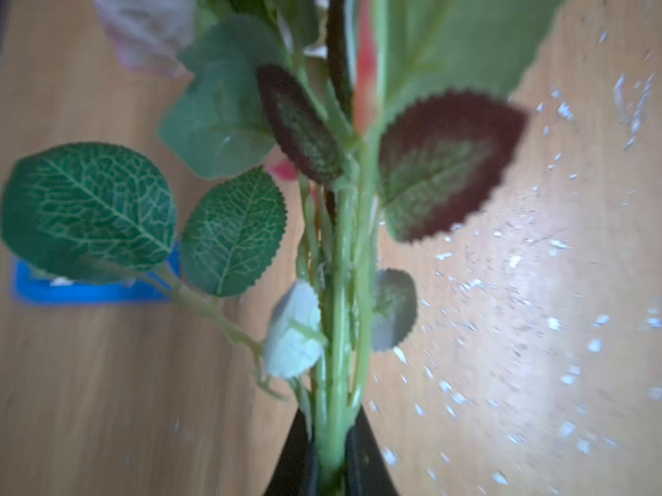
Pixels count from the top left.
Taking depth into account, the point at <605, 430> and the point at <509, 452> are 6.7 centimetres apart.
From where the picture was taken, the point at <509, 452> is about 20.3 centimetres away.
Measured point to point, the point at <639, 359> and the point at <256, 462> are 29.5 centimetres apart.
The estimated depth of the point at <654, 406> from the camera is 19.5 centimetres.
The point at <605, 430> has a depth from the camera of 19.7 centimetres.
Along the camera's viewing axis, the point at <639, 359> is 19.9 centimetres out.
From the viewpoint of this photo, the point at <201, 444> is 23.2 centimetres away.
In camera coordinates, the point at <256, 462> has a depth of 22.4 centimetres.
